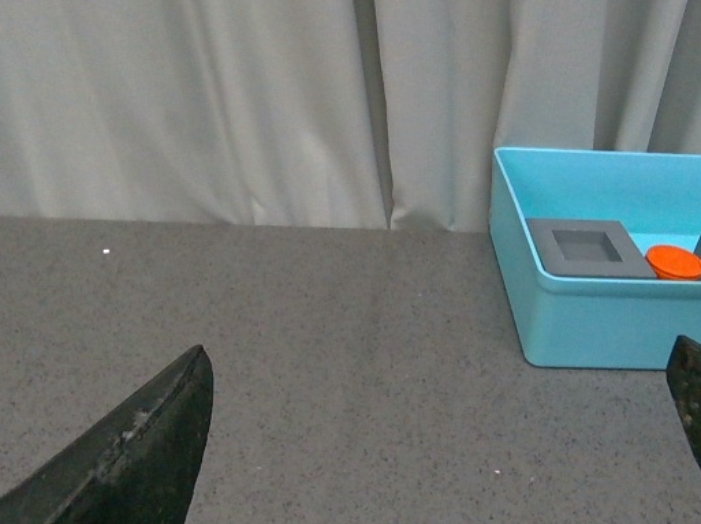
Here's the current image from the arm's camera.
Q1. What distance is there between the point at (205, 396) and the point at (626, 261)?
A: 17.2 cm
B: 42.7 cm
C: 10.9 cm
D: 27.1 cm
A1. B

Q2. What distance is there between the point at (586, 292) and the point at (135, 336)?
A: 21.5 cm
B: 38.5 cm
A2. B

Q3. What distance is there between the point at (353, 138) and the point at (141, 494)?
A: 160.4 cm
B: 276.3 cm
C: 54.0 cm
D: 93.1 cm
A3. C

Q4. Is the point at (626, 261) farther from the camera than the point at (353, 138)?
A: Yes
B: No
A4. B

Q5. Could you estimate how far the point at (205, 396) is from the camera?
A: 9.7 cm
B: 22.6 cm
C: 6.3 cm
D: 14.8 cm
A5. A

